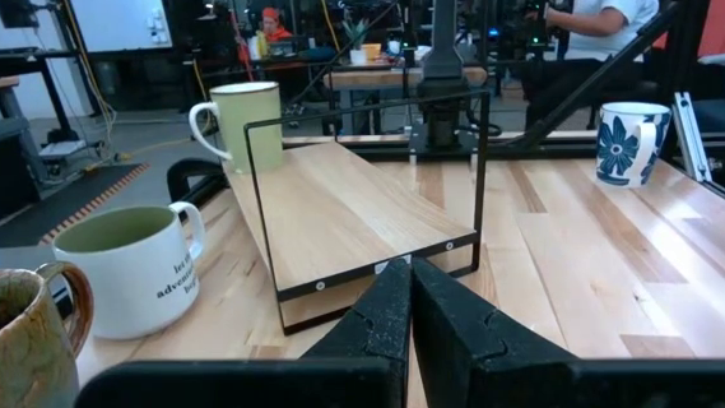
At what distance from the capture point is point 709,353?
29.3cm

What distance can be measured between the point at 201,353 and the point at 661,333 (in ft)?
1.199

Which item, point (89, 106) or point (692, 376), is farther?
point (89, 106)

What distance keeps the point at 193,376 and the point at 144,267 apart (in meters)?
0.340

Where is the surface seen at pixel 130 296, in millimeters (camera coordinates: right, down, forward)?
(-188, 75, 335)

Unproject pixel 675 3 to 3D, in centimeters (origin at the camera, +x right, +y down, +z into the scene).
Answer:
(45.2, -28.9, 58.3)

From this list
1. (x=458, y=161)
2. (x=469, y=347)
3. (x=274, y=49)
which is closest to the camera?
(x=469, y=347)

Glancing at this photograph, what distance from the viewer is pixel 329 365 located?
35 mm

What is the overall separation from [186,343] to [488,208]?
1.281ft

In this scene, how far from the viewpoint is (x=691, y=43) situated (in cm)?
60.0

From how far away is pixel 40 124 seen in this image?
466.0 centimetres

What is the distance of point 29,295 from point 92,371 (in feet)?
0.354

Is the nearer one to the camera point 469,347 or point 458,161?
point 469,347

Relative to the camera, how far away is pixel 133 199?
10.076 feet

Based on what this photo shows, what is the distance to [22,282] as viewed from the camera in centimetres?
25.2

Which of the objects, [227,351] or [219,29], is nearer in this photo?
[227,351]

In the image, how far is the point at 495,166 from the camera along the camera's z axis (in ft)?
2.297

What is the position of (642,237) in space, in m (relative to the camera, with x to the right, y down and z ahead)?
(0.310, 0.038, 0.448)

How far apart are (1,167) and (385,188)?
372.7 cm

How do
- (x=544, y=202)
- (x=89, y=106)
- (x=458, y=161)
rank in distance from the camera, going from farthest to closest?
(x=89, y=106)
(x=458, y=161)
(x=544, y=202)

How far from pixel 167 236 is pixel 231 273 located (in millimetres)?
109

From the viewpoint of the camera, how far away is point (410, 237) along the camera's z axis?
0.401 metres

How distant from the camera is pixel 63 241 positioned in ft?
1.117
